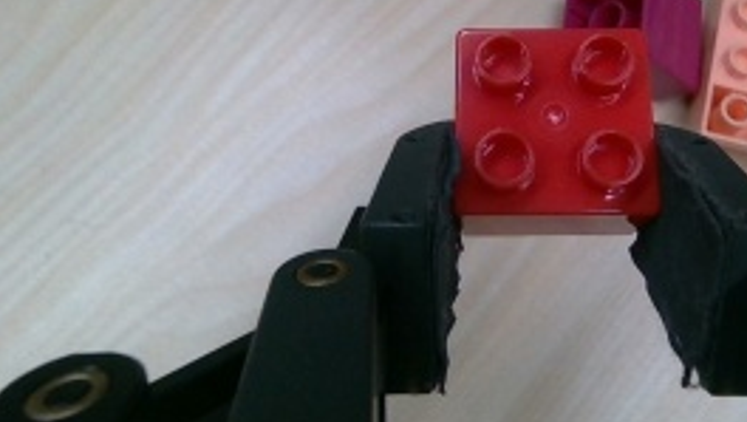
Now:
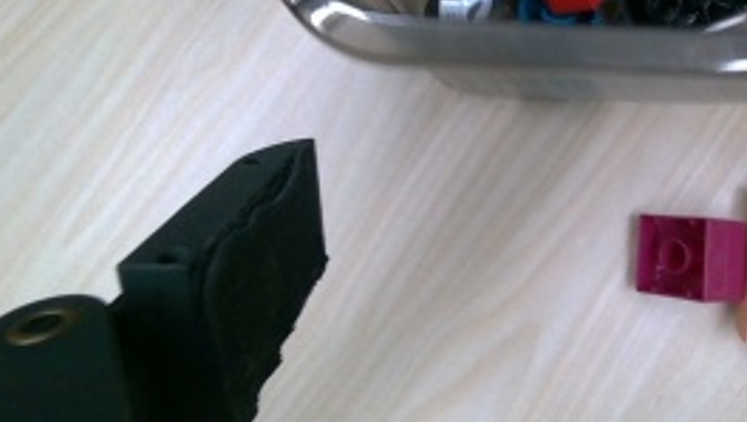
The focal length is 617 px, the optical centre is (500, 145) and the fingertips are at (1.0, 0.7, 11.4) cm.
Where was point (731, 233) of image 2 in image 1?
out of view
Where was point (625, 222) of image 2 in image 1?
[551, 10]
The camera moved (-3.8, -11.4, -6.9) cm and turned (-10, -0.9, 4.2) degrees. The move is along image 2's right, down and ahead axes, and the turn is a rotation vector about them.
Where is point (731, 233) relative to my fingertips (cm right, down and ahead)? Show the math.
In image 1: out of view, so can't triangulate
Depth ≈ 24.0 cm
Right of the camera = (x − centre x) × depth ÷ focal length = (731 − 500) × 24.0 ÷ 617 = 9.0 cm
Down from the camera = (y − centre y) × depth ÷ focal length = (233 − 145) × 24.0 ÷ 617 = 3.4 cm
Offset = (right, down, depth) − fingertips = (9.0, 3.4, 24.0) − (1.0, 0.7, 11.4) = (8.0, 2.7, 12.6) cm
Between the fingers? no
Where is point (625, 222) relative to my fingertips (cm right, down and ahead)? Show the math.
In image 1: (551, 10)
Lens distortion: small
Without the rotation = (551, 10) rotated by (10, 0.9, -4.2) degrees = (549, -113)
Parallax in y = -113 − 222 = -335 px
Pixels from centre = -113 − 145 = -258 px
Depth = (focal length × move down − pixels from centre × move ahead) ÷ parallax = (617 × (-11.4) − (-258) × (-6.9)) ÷ (-335) = (-7033.8 − 1780.2) ÷ (-335) = -8814 ÷ (-335) = 26.3 cm
Right of the camera = (x − centre x) × depth ÷ focal length = (625 − 500) × 26.3 ÷ 617 = 5.3 cm
Down from the camera = (y − centre y) × depth ÷ focal length = (222 − 145) × 26.3 ÷ 617 = 3.3 cm
Offset = (right, down, depth) − fingertips = (5.3, 3.3, 26.3) − (1.0, 0.7, 11.4) = (4.3, 2.6, 14.9) cm
Between the fingers? no
